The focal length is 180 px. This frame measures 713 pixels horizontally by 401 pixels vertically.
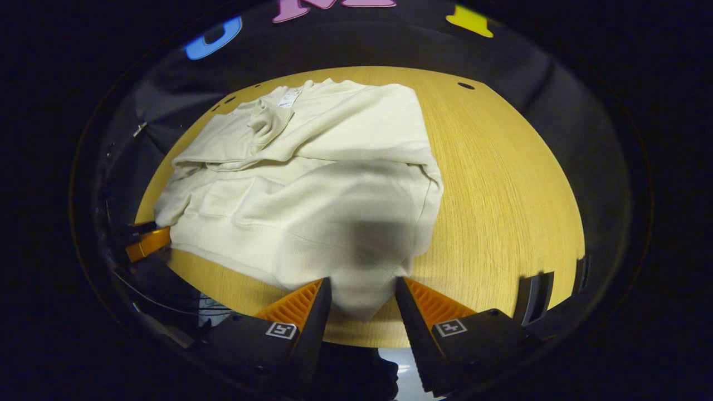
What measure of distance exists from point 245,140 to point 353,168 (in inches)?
7.26

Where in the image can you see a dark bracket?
(535, 292)

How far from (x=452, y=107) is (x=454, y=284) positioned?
0.359 m

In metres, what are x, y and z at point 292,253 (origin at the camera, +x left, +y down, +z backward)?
(0.058, 0.049, -0.149)

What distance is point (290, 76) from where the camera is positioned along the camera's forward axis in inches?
19.04

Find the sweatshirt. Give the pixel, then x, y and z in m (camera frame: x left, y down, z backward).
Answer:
(312, 184), at (0.045, -0.024, -0.173)

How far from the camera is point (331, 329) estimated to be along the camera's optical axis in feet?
0.385

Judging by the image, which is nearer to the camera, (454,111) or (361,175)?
(361,175)

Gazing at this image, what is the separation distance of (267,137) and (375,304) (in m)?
0.266

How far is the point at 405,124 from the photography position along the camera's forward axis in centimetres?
23.4

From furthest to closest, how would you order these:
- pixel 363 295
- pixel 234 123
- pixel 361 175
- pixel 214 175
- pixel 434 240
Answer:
pixel 234 123 → pixel 214 175 → pixel 361 175 → pixel 434 240 → pixel 363 295

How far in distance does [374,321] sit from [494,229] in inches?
6.24

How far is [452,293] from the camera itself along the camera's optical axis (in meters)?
0.125

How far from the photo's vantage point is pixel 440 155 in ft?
0.677

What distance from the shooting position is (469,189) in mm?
177

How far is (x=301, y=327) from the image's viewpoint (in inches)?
2.79

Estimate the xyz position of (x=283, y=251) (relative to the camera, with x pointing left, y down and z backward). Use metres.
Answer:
(0.068, 0.048, -0.150)

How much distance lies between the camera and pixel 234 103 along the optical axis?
42.1 cm

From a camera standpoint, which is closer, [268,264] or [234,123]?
[268,264]
